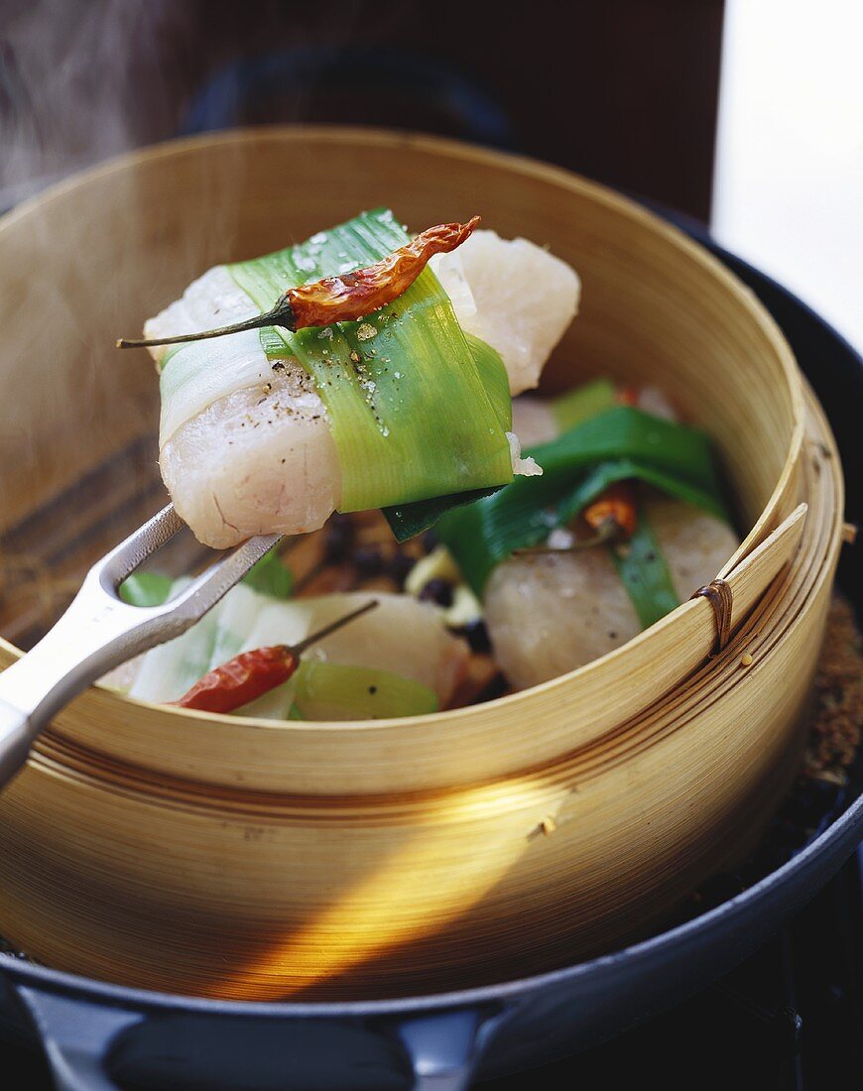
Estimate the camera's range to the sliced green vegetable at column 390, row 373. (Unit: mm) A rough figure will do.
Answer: Approx. 327 mm.
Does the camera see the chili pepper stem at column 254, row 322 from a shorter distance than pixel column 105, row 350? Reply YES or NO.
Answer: YES.
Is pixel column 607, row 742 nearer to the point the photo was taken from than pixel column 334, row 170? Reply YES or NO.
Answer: YES.
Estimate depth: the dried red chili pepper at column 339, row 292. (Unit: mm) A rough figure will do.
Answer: Approx. 324 mm.
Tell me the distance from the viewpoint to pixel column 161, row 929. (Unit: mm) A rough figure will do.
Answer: Approx. 329 mm.
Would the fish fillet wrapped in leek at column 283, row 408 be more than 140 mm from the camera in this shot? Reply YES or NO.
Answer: YES.
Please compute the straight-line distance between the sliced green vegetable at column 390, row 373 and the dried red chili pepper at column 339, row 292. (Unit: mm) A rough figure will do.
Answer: Approx. 18 mm.
